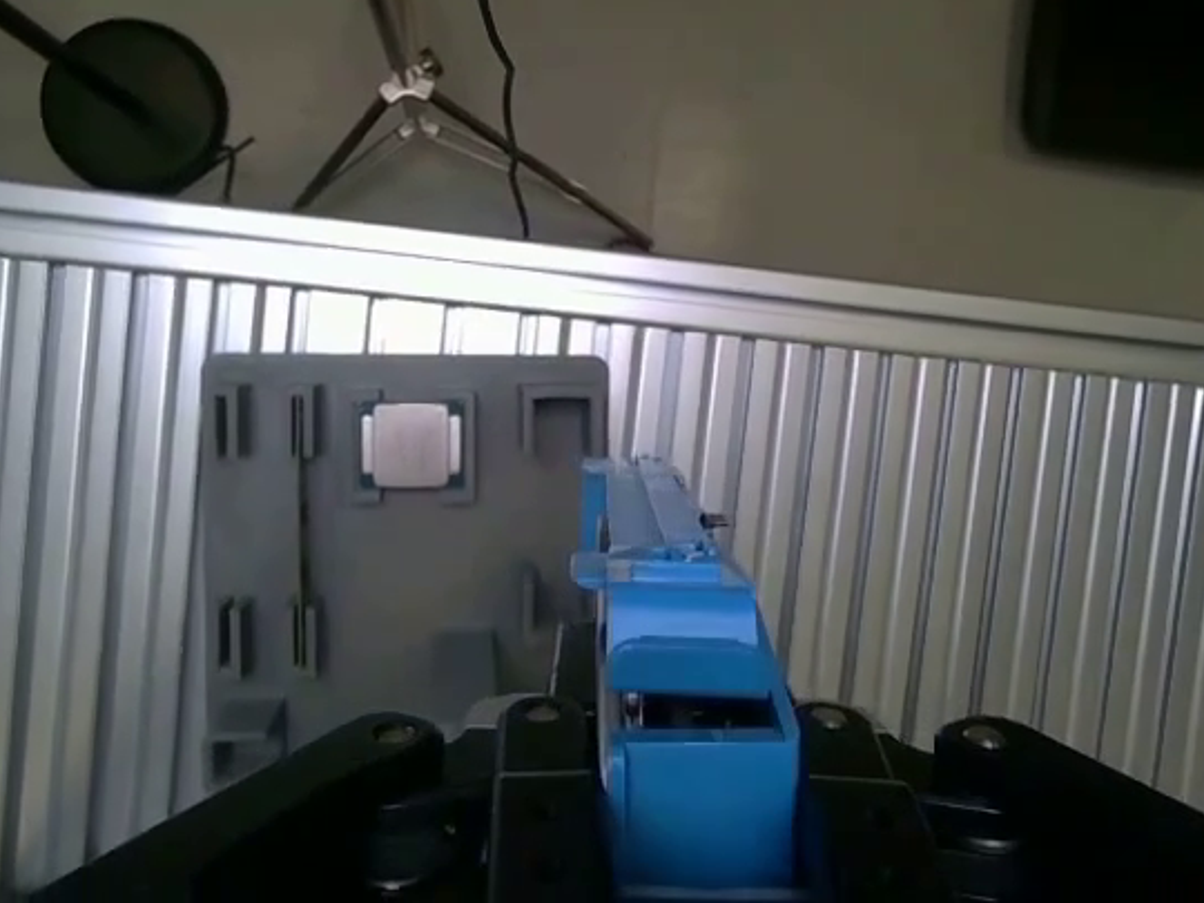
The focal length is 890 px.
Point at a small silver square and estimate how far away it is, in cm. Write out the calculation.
Position in the image: (406, 444)
Opposite edges: (362, 445), (451, 445)
Size in pixels = 451 - 362 = 89 px
Physical size ≈ 4.4 cm
Depth = focal length · physical size / size in pixels = 890 · 4.4 / 89 = 44.0 cm
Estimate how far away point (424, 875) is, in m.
0.102
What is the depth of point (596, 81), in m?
1.274
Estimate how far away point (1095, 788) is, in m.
0.098
